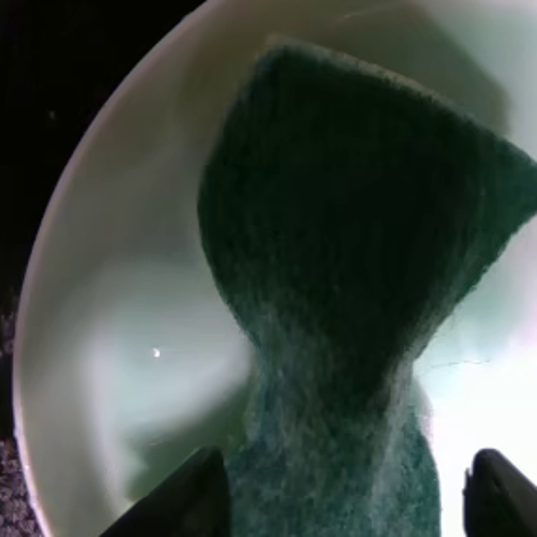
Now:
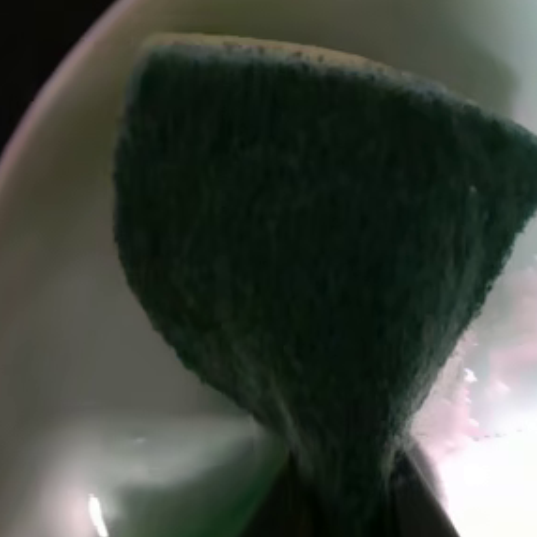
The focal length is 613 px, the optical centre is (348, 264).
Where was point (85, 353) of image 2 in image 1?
[127, 273]
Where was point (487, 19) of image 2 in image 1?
[462, 48]
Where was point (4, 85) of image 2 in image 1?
[88, 54]
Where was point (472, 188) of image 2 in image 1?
moved
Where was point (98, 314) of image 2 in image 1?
[141, 242]
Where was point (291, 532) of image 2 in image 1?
on the gripper
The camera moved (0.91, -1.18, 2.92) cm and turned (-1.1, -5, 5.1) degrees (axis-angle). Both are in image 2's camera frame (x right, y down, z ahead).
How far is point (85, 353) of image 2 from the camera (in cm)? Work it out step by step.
Same point in image 1: (127, 273)
Lens distortion: small
Without the rotation = (127, 273) rotated by (1.1, 5, -5.1) degrees = (187, 278)
Parallax in x = 187 − 85 = 102 px
Pixels from centre = 187 − 348 = -161 px
Depth = (focal length × move right − pixels from centre × move ahead) ÷ parallax = (613 × 0.91 − (-161) × 2.92) ÷ 102 = (557.83 − (-470.12)) ÷ 102 = 1027.95 ÷ 102 = 10.1 cm
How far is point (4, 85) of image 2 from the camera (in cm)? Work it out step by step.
Same point in image 1: (88, 54)
Lens distortion: small
Without the rotation = (88, 54) rotated by (1.1, 5, -5.1) degrees = (130, 69)
Parallax in x = 130 − 4 = 126 px
Pixels from centre = 130 − 348 = -218 px
Depth = (focal length × move right − pixels from centre × move ahead) ÷ parallax = (613 × 0.91 − (-218) × 2.92) ÷ 126 = (557.83 − (-636.56)) ÷ 126 = 1194.39 ÷ 126 = 9.5 cm
